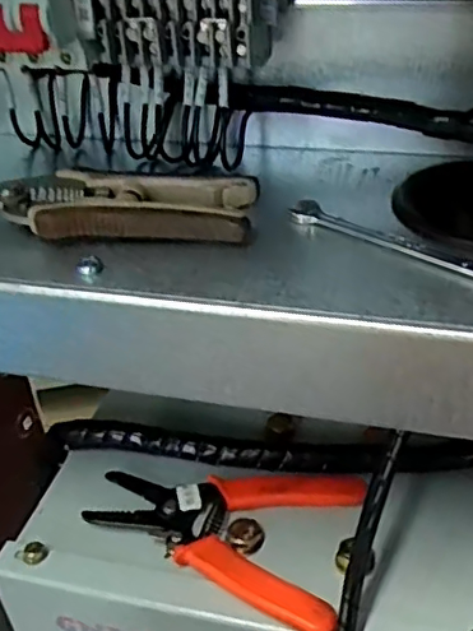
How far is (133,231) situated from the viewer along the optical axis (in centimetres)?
31.6

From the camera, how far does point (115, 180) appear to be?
1.141ft

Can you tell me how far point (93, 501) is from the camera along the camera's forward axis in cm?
41.8

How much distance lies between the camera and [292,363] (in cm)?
29.4

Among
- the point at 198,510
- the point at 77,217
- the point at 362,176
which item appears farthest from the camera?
the point at 198,510

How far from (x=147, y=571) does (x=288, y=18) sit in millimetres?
295

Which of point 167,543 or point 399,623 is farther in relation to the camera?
point 167,543

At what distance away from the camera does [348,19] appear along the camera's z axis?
0.356 metres

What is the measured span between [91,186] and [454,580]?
26.7 centimetres

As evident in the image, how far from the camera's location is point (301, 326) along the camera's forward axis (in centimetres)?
28.5

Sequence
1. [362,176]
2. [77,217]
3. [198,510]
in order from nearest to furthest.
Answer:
[77,217]
[362,176]
[198,510]

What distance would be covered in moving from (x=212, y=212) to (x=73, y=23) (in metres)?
0.114

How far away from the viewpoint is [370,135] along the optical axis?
0.399 metres

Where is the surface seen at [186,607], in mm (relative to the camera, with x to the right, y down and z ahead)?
(-25, 149, 375)

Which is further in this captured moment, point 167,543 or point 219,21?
point 167,543

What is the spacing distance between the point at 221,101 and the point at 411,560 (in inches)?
10.09

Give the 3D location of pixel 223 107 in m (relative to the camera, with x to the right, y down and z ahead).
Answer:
(-0.006, -0.105, 0.365)

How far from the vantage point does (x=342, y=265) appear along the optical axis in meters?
0.305

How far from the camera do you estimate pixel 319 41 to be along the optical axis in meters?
0.366

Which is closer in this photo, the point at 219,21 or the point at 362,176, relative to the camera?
the point at 219,21

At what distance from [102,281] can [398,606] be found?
215 mm

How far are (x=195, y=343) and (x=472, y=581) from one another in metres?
0.198

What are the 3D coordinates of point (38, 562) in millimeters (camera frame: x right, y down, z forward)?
(-105, 132, 393)
